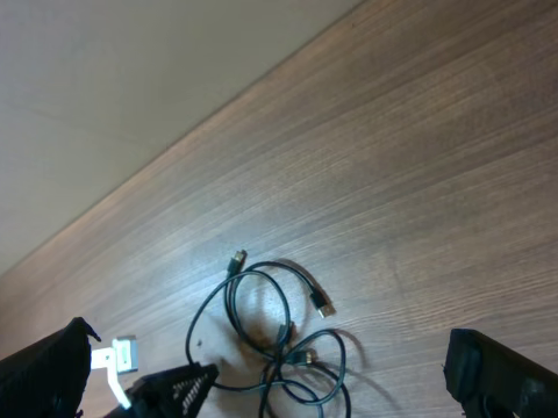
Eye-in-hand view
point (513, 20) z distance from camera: 14.8 in
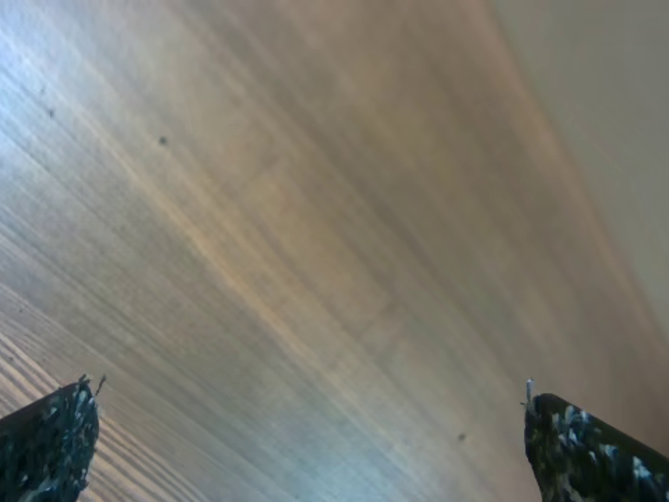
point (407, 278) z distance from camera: 16.7 in
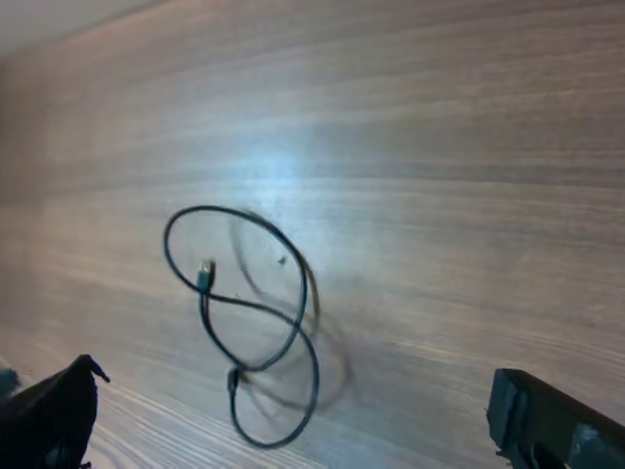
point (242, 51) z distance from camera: 18.5 in
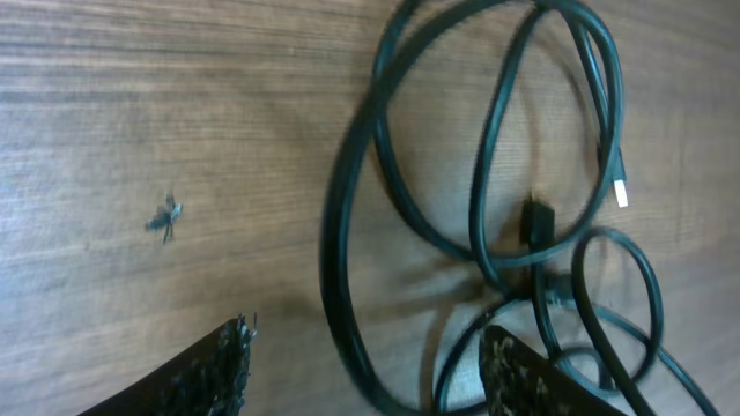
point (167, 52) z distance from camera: 4.2 in
